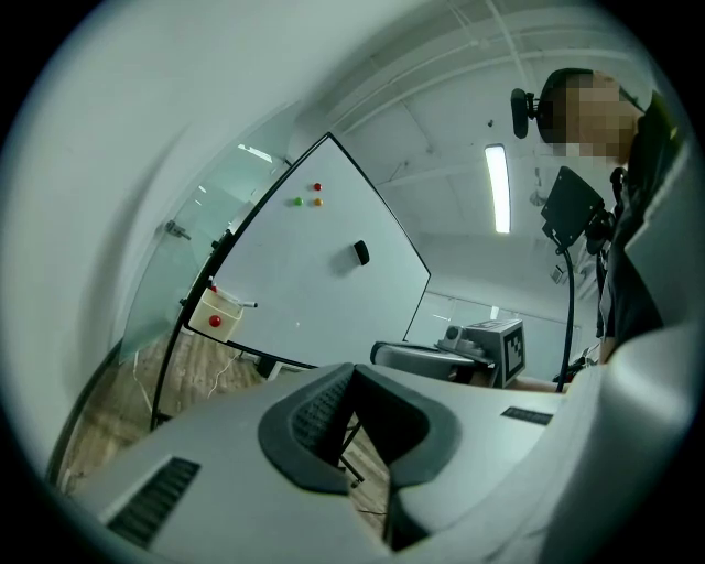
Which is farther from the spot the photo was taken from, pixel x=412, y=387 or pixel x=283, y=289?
pixel x=283, y=289
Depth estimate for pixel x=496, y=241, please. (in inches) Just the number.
109.3
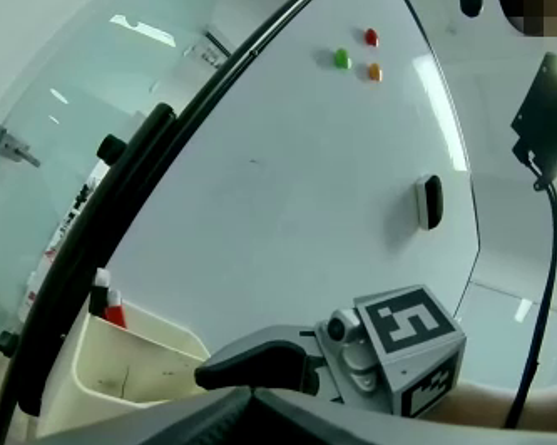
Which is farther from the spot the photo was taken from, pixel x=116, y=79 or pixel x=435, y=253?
pixel x=116, y=79
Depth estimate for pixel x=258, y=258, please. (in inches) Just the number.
11.1
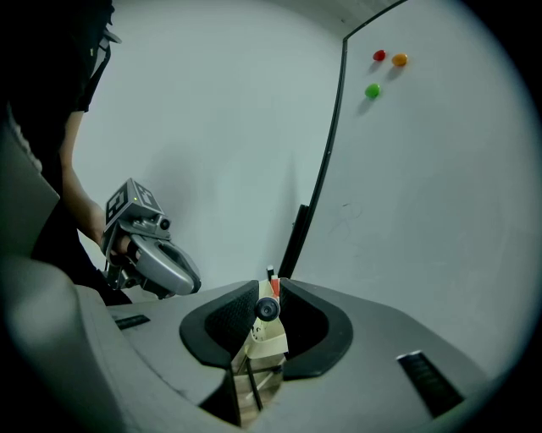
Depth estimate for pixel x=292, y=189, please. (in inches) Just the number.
28.1
